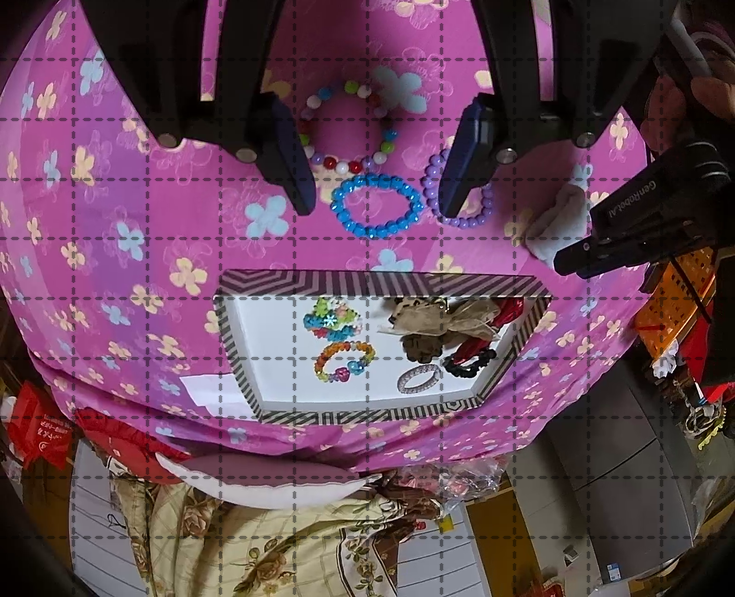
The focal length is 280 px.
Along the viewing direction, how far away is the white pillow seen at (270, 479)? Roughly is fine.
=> 39 centimeters
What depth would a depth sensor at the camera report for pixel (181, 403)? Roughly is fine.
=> 34 centimeters
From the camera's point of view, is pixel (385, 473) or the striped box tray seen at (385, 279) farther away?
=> pixel (385, 473)
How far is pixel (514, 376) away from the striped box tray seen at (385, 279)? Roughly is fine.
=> 35 centimeters
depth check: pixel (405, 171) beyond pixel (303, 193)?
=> yes
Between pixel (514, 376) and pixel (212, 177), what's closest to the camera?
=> pixel (212, 177)
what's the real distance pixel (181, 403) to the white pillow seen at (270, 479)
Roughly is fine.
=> 21 centimeters
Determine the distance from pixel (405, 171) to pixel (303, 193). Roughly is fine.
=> 12 centimeters
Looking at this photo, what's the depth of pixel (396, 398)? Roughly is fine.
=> 39 centimeters
